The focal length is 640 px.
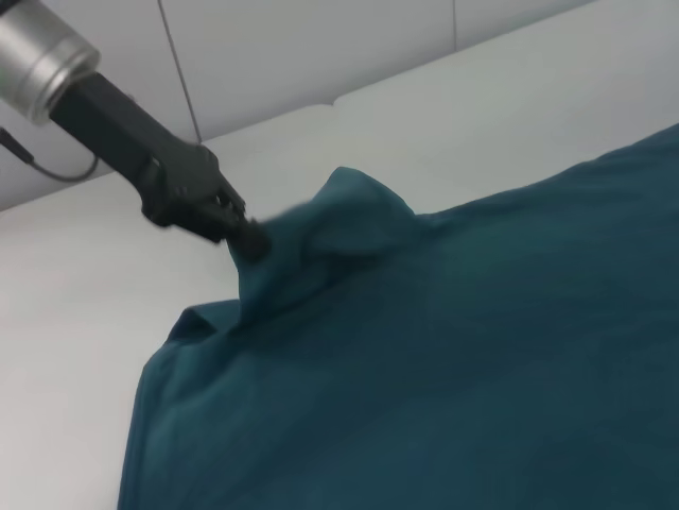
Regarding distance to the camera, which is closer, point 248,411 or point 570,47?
point 248,411

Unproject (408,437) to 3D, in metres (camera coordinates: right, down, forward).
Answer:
(0.036, 0.105, 0.376)

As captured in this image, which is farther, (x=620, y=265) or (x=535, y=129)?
(x=535, y=129)

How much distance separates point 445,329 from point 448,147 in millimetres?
282

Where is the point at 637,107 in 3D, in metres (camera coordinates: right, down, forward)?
(0.297, -0.152, 0.663)

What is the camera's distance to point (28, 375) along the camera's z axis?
0.472 m

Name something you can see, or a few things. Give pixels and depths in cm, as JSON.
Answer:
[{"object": "raised sleeve fabric", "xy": [350, 218], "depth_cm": 51.5}]

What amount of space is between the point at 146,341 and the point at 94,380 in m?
0.046

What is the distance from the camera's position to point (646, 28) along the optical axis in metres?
0.817

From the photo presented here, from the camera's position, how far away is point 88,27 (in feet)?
2.104

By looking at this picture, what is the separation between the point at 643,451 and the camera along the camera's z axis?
34.2cm

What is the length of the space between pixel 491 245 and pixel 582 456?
0.201m

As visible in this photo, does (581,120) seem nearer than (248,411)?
No

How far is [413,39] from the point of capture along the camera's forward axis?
850 millimetres

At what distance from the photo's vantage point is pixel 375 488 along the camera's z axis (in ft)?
1.155

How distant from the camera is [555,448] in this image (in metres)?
0.355

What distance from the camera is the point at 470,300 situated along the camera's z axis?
1.522ft

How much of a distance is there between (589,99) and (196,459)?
0.560 meters
